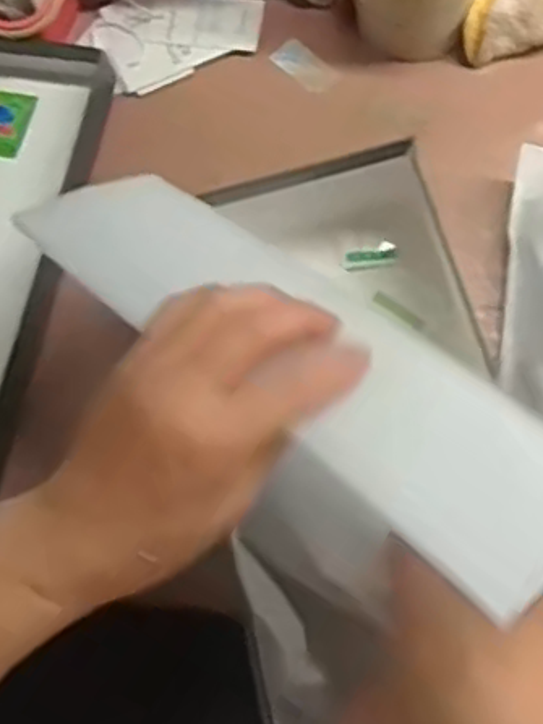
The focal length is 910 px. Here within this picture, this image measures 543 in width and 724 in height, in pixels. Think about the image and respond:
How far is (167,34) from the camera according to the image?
640 mm

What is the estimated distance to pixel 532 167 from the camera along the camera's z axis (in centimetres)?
54.5

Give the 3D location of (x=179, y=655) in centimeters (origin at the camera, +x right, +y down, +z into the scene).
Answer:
(-4.7, 15.4, 52.9)

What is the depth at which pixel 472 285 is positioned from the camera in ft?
1.898

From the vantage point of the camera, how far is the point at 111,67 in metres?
0.625

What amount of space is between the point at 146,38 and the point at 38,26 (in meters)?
0.075

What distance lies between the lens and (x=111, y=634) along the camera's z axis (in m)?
0.524

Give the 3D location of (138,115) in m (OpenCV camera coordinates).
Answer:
(-0.093, -0.173, 0.635)

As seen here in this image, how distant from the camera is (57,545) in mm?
359

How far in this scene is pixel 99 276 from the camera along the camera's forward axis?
1.595ft

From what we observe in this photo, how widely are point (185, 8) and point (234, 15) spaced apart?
0.035 m

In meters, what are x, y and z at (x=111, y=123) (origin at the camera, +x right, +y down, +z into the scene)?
(-0.111, -0.167, 0.635)

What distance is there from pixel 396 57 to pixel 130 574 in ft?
1.343

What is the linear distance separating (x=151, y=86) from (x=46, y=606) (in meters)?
0.390

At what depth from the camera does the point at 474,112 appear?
60.3cm

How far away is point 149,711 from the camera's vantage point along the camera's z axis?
52.7 centimetres
